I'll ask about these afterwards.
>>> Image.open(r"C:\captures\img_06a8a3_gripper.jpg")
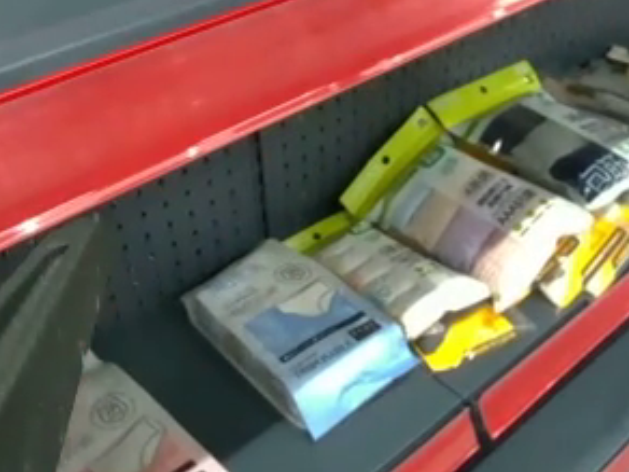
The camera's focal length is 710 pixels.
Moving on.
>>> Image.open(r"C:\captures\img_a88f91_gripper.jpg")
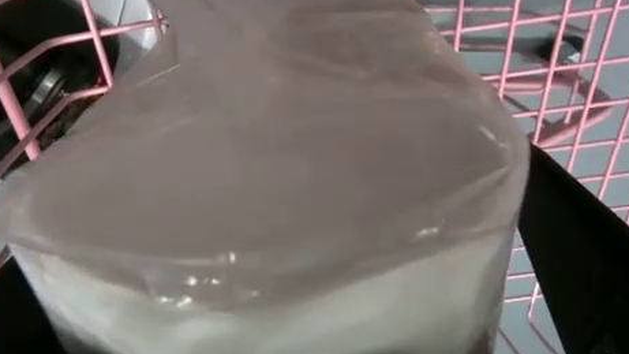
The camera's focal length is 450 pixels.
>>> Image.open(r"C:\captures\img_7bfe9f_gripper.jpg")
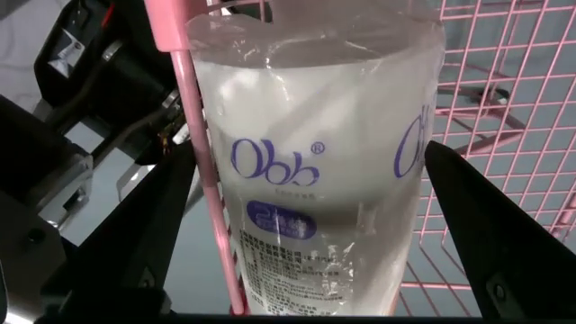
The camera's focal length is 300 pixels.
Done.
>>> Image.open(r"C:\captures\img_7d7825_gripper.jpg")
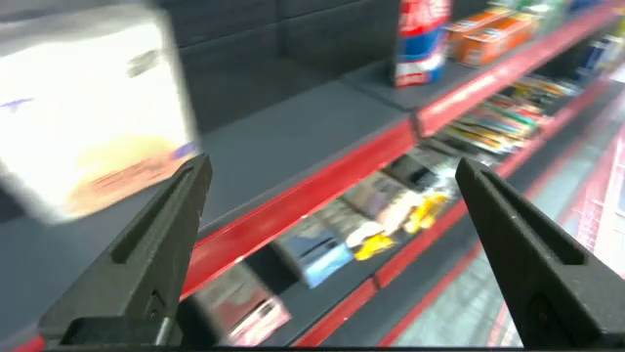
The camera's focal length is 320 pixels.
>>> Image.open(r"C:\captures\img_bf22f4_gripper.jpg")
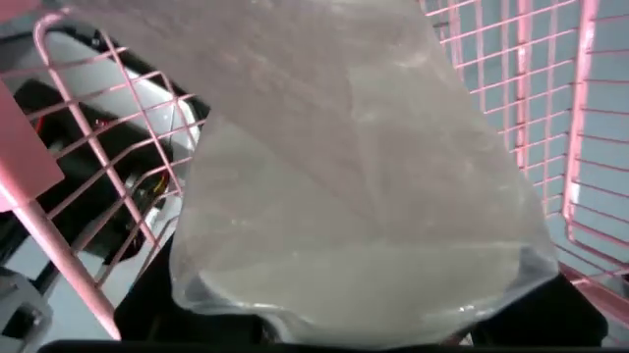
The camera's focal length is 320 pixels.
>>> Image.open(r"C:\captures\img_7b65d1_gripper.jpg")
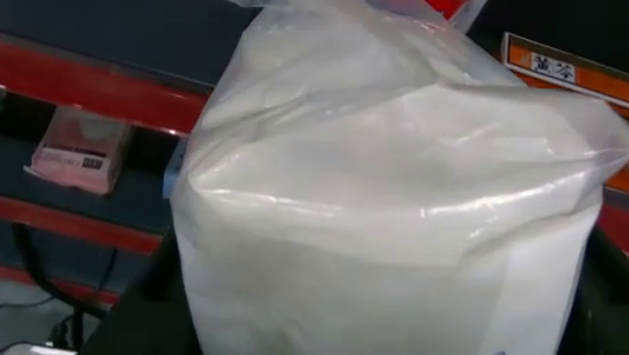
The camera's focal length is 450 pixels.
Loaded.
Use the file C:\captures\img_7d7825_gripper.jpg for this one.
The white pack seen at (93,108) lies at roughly 10.6 in from the camera.
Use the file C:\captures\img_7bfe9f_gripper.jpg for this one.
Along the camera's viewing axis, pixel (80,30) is 22.9 in out.
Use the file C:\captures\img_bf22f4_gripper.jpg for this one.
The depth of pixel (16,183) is 5.5 in.
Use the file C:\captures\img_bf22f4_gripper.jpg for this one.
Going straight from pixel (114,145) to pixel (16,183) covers 22.1 in.
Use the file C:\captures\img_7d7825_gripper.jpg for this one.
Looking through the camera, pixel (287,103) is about 18.4 in away.
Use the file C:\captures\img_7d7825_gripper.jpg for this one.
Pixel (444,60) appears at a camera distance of 21.7 in.
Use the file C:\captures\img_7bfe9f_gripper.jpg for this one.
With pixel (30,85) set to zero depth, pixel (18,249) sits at -16.3 in.
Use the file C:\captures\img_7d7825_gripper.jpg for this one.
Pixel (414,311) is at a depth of 42.1 in.
